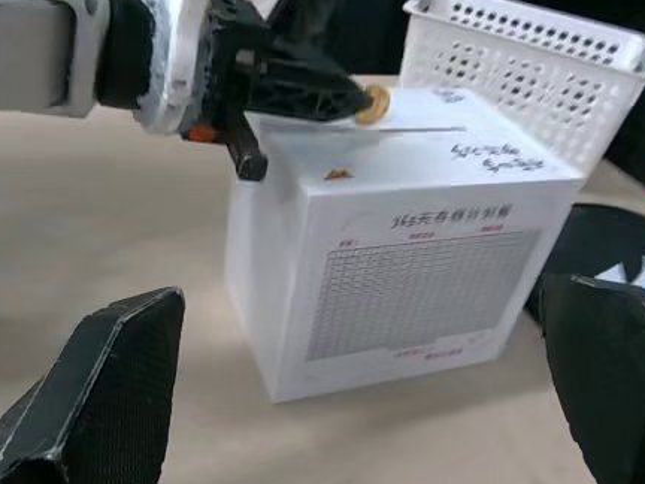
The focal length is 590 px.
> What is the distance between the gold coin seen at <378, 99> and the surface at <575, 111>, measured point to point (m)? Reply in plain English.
Measured point to point, the gold coin seen at <378, 99> and the surface at <575, 111> are 0.309 m apart.
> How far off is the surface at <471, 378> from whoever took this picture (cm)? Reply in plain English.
The depth of the surface at <471, 378> is 38.5 cm.
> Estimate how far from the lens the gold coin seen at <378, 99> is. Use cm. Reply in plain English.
The distance between the lens and the gold coin seen at <378, 99> is 31.7 cm.
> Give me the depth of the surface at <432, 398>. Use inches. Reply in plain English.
Along the camera's viewing axis, the surface at <432, 398> is 14.4 in out.
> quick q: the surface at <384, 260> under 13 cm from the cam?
No.
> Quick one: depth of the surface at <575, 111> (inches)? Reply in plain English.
The depth of the surface at <575, 111> is 21.6 in.
